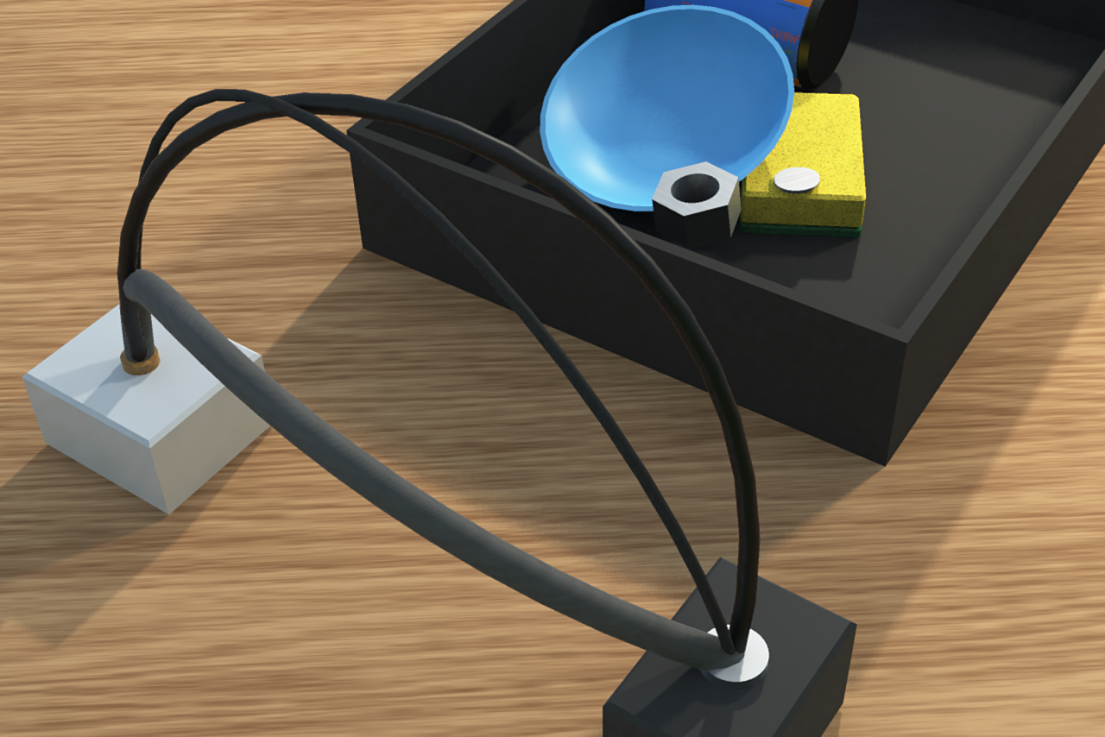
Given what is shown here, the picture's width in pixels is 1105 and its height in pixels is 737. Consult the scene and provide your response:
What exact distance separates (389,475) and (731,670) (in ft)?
0.458

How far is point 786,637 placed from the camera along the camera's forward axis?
1.853ft

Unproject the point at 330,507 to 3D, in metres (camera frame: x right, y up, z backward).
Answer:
(-0.099, -0.062, -0.689)

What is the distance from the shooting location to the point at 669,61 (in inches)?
34.26

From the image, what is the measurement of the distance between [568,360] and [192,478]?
0.273 meters

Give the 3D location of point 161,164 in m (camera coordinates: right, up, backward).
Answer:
(-0.142, 0.074, -0.563)

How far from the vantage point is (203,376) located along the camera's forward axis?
2.249ft

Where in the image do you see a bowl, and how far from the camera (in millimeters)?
(666, 102), 861 millimeters

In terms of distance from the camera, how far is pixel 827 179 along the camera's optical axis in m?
0.807

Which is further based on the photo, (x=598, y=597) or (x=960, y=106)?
(x=960, y=106)

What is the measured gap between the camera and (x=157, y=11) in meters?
1.009

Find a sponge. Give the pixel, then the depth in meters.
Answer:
(823, 151), 0.826 meters

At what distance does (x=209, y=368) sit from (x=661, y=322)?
0.794ft

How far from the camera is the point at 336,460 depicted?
1.730 ft

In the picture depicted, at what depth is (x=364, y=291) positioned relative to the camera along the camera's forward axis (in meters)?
0.797

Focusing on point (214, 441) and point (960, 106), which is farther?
point (960, 106)

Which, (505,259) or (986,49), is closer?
(505,259)

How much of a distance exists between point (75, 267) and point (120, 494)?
0.564 ft

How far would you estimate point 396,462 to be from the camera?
27.88 inches
